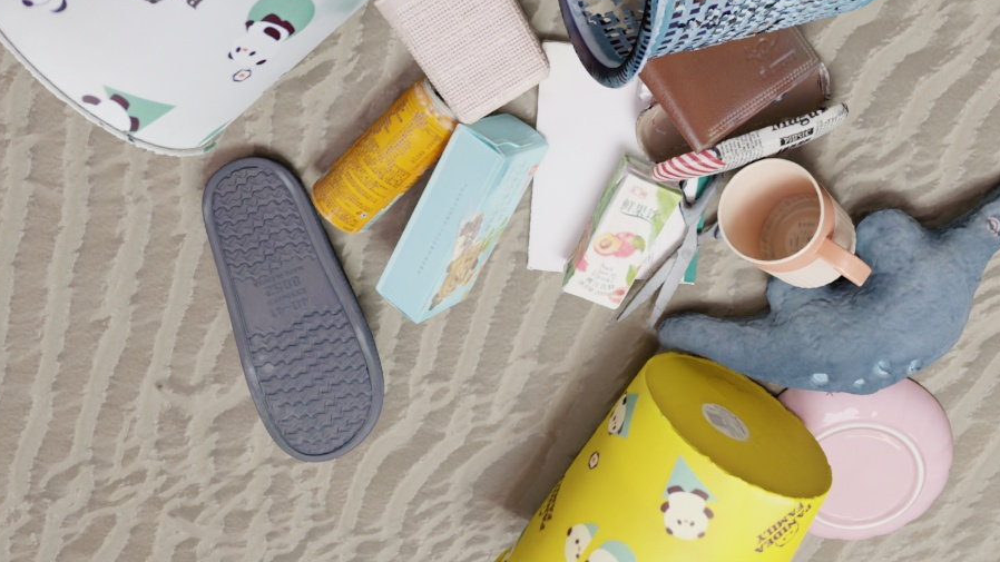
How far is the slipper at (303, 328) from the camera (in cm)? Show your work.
Edges: (242, 158), (342, 455)
Physical size across the line of sight ~ 27.3 cm
Size in pixels = sqrt((342 - 242)**2 + (455 - 158)**2) = 313 px
Focal length ~ 1020 px
Distance from the camera = focal length * physical size / size in pixels = 1020 * 27.3 / 313 = 89.0 cm
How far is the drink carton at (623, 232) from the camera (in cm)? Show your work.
Edges: (645, 163), (575, 296)
Physical size across the line of sight ~ 12.5 cm
Size in pixels = sqrt((645 - 575)**2 + (296 - 163)**2) = 150 px
Distance from the camera = focal length * physical size / size in pixels = 1020 * 12.5 / 150 = 85.0 cm
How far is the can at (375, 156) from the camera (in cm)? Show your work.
Edges: (326, 220), (444, 102)
Physical size across the line of sight ~ 13.6 cm
Size in pixels = sqrt((444 - 326)**2 + (220 - 102)**2) = 167 px
Distance from the camera = focal length * physical size / size in pixels = 1020 * 13.6 / 167 = 83.1 cm
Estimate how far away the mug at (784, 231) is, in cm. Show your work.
Edges: (745, 166), (858, 286)
Physical size across the line of sight ~ 12.9 cm
Size in pixels = sqrt((858 - 745)**2 + (286 - 166)**2) = 165 px
Distance from the camera = focal length * physical size / size in pixels = 1020 * 12.9 / 165 = 79.7 cm
